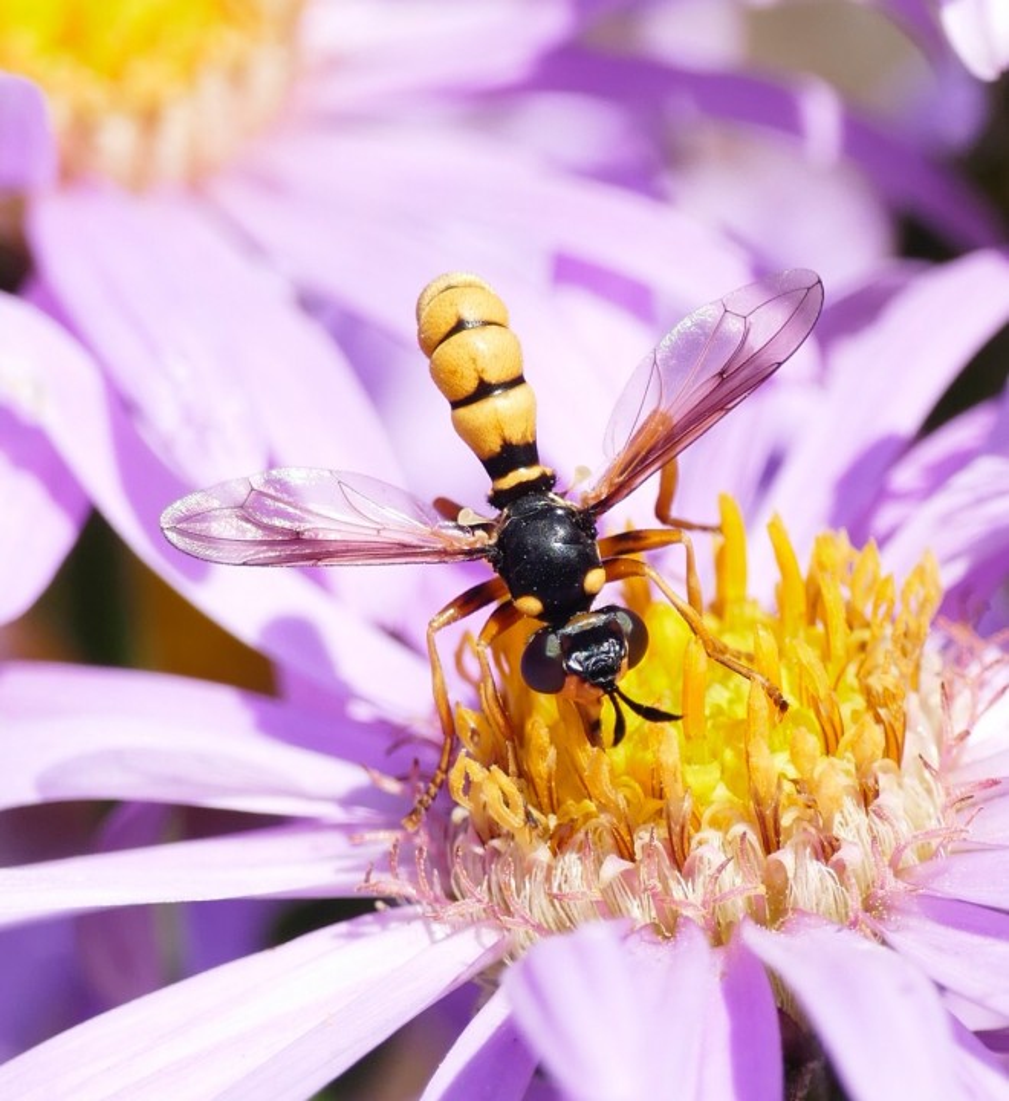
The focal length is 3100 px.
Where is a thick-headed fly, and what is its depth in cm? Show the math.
Location: (523, 494)
Endpoints: (193, 554), (817, 315)
Span in the image = sqrt((817 - 193)^2 + (554 - 315)^2) = 668 px
True span ≈ 1.5 cm
Distance from the camera = focal length * true span / span in the image = 3100 * 1.5 / 668 = 7.0 cm
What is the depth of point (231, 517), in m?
0.065
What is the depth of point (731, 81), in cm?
8.7
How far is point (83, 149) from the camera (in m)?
0.082
